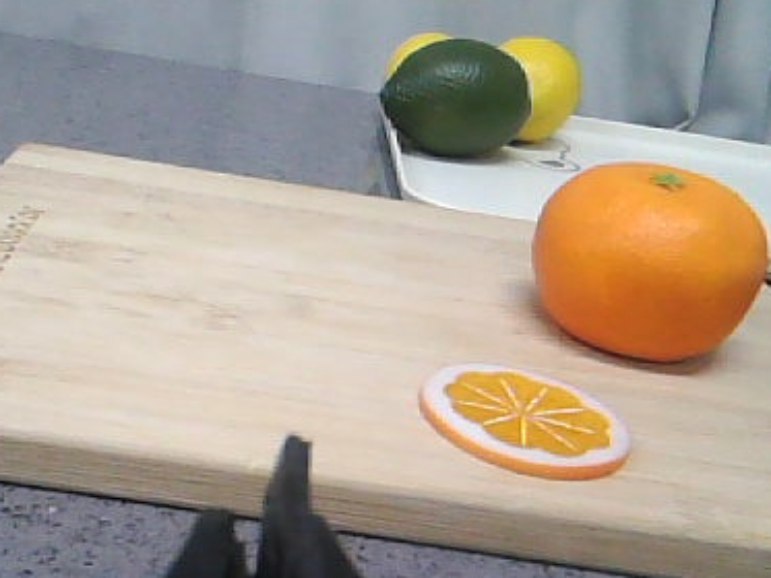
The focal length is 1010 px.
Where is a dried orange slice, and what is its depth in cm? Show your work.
Pixel: (528, 422)
Endpoints: (420, 392), (629, 451)
Size in pixels = sqrt((629 - 420)^2 + (451 - 392)^2) = 217 px
Actual size: about 5.8 cm
Depth = focal length * actual size / size in pixels = 1010 * 5.8 / 217 = 27.0 cm
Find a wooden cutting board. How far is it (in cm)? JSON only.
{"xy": [114, 327], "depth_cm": 30.7}
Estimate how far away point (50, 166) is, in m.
0.437
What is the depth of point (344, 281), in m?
0.368
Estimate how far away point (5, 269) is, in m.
0.334
